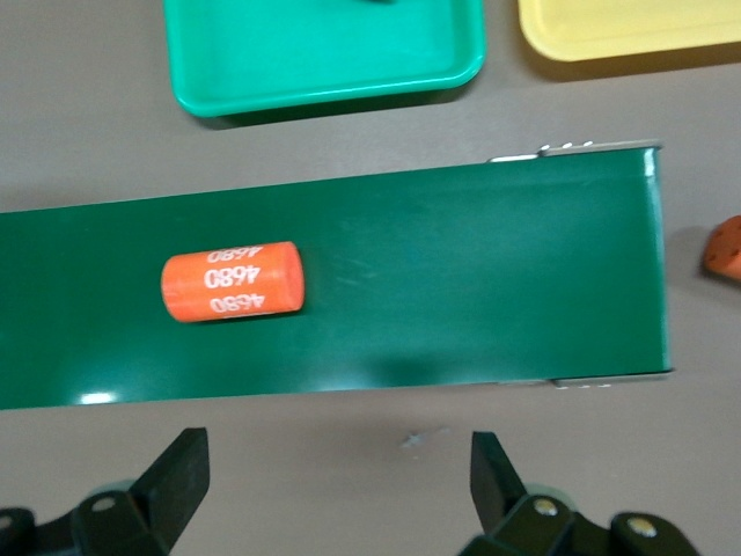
[request] Counting pixel columns from the left edge, does the green tray @ [505, 271] come after the middle column?
[reply] yes
[request] Where would you grab the orange cylinder @ [252, 280], its right or left side, to pull it in toward the middle of the image?
[reply] right
